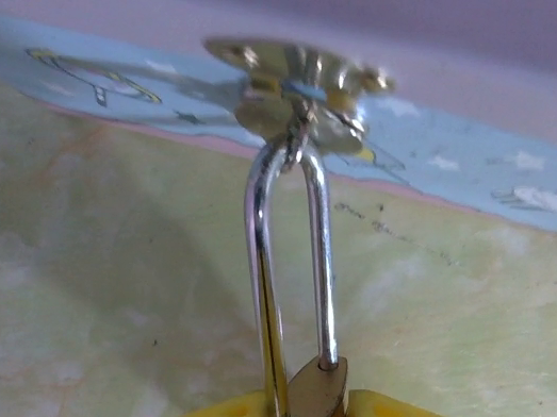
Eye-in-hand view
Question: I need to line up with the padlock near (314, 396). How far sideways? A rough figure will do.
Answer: 1 mm to the right

